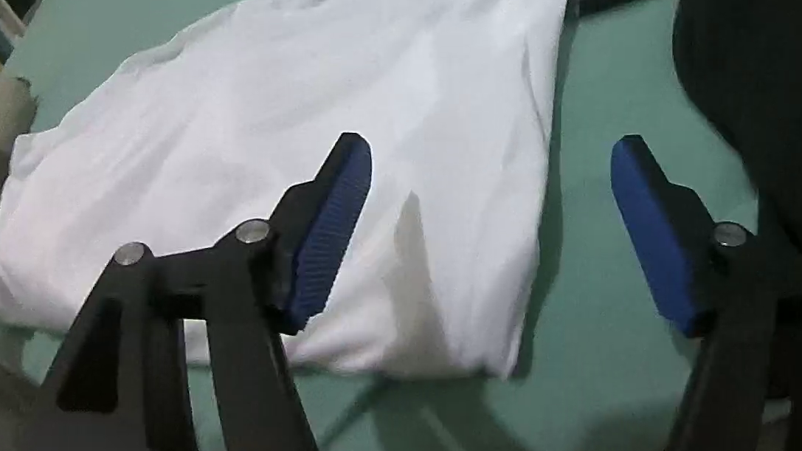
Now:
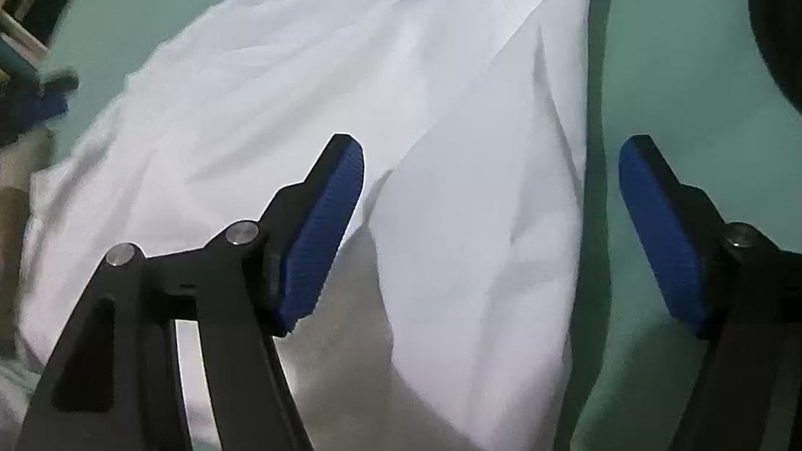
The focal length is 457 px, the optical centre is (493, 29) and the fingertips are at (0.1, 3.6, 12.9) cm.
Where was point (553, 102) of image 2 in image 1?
[531, 106]
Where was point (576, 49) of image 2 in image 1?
[551, 68]
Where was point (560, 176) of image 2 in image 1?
[534, 162]
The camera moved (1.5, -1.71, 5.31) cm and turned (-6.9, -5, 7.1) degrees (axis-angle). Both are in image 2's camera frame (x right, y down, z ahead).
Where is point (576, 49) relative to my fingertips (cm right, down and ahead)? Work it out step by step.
Same point in image 1: (551, 68)
Lens distortion: small
With the camera's turn undone = (551, 68) rotated by (6.9, 5, -7.1) degrees = (593, 3)
Parallax in y = 3 - 49 = -46 px
Pixels from centre = 3 - 29 = -26 px
Depth = (focal length * move down - pixels from centre * move ahead) / parallax = (457 * (-1.71) - (-26) * 5.31) / (-46) = (-781.47 - (-138.06)) / (-46) = -643.41 / (-46) = 14.0 cm
Right of the camera = (x - centre x) * depth / focal length = (576 - 493) * 14.0 / 457 = 2.5 cm
Down from the camera = (y - centre y) * depth / focal length = (49 - 29) * 14.0 / 457 = 0.6 cm
From the fingertips = (right, down, depth) - fingertips = (2.5, 0.6, 14.0) - (0.1, 3.6, 12.9) = (2.4, -3.0, 1.1) cm
Between the fingers? no
